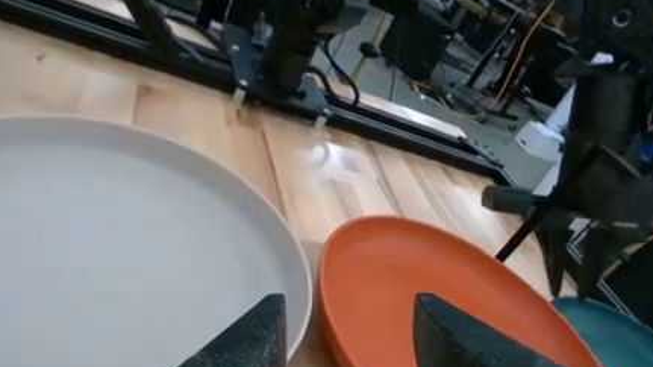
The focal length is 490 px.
Give me the side offset to the pale grey plate at (40, 255), measured from the fingertips.
[A] 0.137 metres to the left [B] 0.137 metres to the right
A
Along the direction of approach, how far does the pale grey plate at (40, 255) lie ahead of the tips?
[A] 0.113 metres [B] 0.076 metres
A
